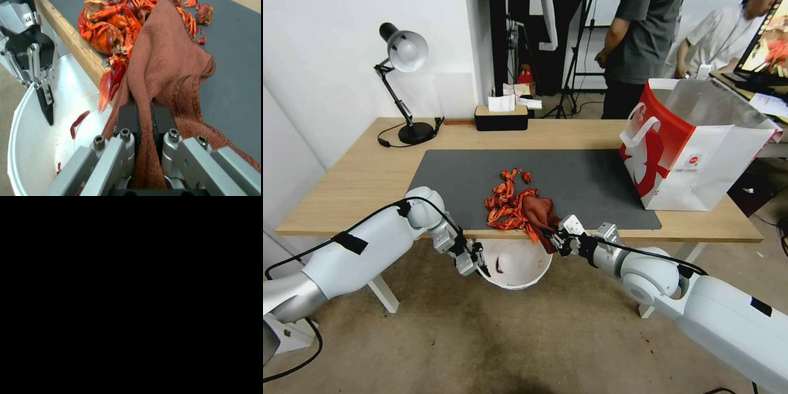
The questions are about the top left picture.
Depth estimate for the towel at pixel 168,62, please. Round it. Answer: 0.13 m.
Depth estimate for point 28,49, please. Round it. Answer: 0.21 m.
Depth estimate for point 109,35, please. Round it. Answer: 0.17 m.
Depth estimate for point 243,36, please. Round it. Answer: 0.26 m.
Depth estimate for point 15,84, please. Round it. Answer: 1.15 m.
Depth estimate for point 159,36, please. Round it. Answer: 0.14 m.
